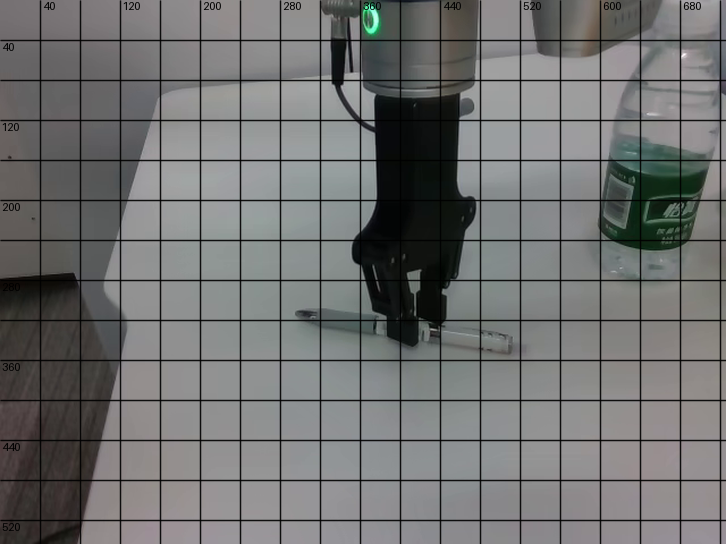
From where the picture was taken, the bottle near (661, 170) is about 41.4 cm away.
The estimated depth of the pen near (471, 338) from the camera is 41.5 cm.
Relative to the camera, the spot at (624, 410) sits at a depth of 37.3 cm.
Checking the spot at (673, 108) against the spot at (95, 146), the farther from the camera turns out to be the spot at (95, 146).
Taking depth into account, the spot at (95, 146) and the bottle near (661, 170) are 65.6 cm apart.
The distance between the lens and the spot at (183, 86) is 80.6 cm.
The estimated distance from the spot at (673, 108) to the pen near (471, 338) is 17.6 cm.
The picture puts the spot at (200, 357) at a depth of 42.5 cm.
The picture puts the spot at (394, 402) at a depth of 38.6 cm.
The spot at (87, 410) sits 146.2 cm from the camera.
